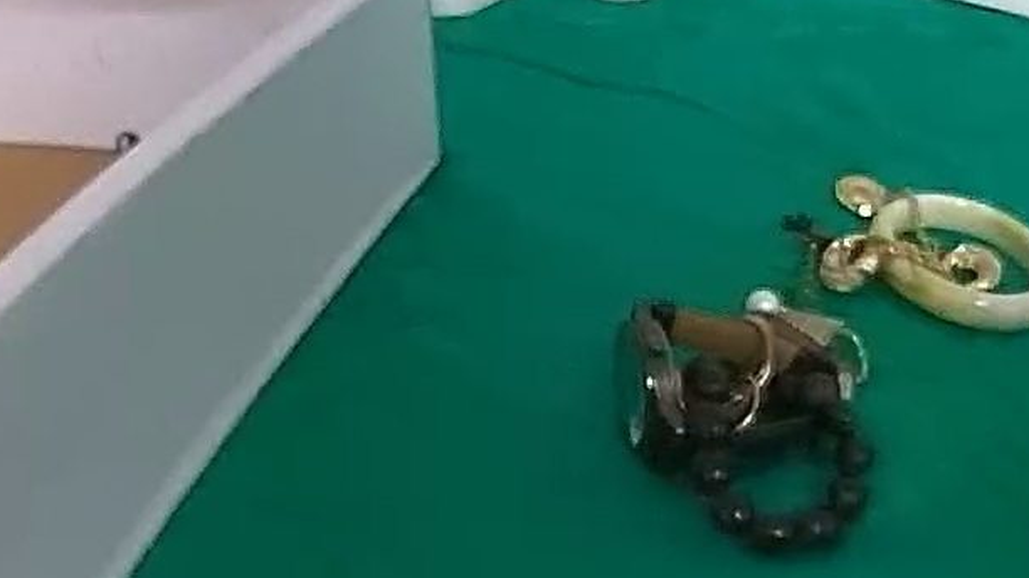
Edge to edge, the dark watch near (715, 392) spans 73 millimetres.
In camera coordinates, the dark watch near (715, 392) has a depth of 292 millimetres.
